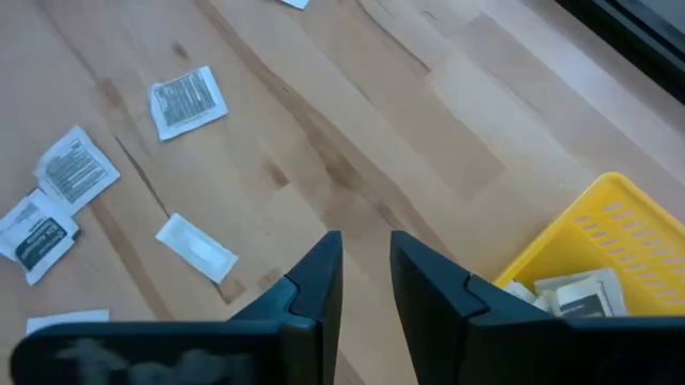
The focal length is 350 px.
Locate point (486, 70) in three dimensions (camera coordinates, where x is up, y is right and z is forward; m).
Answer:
(0.097, 0.117, 0.280)

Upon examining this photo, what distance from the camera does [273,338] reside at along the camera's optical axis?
0.111ft

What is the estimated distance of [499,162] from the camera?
0.259 meters

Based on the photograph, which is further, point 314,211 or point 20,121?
point 20,121

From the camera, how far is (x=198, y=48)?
29.6cm

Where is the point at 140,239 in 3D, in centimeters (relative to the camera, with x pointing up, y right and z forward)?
(-3.6, -14.7, 25.4)

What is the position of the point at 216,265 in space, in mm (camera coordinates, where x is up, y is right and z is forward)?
(-54, -88, 246)

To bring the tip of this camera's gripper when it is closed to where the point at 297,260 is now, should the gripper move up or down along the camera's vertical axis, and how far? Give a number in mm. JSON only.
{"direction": "down", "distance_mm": 31}

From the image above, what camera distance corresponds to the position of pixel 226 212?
0.257 metres

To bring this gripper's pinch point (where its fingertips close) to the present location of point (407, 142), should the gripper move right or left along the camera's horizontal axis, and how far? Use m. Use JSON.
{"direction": "right", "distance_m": 0.040}

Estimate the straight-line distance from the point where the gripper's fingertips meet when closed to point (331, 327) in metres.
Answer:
0.040

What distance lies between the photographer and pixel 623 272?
22.8 cm

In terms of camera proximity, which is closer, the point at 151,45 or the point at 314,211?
the point at 314,211

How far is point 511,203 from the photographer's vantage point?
0.822ft

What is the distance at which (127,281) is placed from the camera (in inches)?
9.67

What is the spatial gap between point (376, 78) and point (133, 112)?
19.9 centimetres

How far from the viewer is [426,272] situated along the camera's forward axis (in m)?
0.078

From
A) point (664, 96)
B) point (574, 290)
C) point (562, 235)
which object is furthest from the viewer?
point (664, 96)

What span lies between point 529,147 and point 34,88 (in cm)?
40.5

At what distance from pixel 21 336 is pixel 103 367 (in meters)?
0.295

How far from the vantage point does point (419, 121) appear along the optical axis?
27.1cm

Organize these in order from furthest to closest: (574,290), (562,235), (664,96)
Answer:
1. (664,96)
2. (562,235)
3. (574,290)

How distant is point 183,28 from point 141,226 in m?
0.174

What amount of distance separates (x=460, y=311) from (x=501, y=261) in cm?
20.1

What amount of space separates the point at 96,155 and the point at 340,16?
229 mm

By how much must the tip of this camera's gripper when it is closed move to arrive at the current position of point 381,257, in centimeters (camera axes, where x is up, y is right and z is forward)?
(-2.8, 1.8, 13.5)
